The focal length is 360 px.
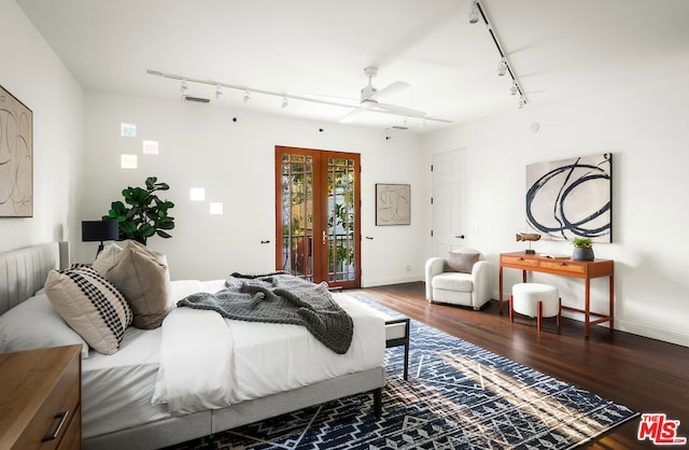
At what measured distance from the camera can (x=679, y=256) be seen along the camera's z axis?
12.3ft

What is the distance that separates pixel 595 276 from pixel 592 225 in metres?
0.73

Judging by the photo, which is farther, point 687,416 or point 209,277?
point 209,277

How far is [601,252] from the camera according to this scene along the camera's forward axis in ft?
14.4

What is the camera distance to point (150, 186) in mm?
4453

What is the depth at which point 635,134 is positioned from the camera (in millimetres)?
4078

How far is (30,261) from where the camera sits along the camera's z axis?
2.45 metres

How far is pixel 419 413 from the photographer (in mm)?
2381

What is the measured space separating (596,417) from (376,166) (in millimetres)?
4960

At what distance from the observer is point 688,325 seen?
370cm

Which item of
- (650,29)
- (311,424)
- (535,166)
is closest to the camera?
(311,424)

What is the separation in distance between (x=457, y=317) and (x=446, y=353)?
137 cm

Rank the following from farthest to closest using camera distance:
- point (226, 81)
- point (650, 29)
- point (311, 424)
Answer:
1. point (226, 81)
2. point (650, 29)
3. point (311, 424)

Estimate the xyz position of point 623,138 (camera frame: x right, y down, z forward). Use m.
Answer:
(3.27, -1.01, 4.18)

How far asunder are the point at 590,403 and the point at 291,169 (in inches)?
187

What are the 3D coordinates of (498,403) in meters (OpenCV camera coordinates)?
(1.09, 1.26, 2.52)

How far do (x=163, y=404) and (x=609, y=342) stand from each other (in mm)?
4217

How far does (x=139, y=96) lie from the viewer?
4703 mm

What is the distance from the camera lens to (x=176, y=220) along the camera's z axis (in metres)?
4.97

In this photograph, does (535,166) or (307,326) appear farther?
(535,166)

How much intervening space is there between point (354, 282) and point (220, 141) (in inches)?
129

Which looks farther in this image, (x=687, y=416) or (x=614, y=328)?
(x=614, y=328)

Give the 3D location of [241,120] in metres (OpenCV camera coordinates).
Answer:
(-1.55, -1.59, 5.39)
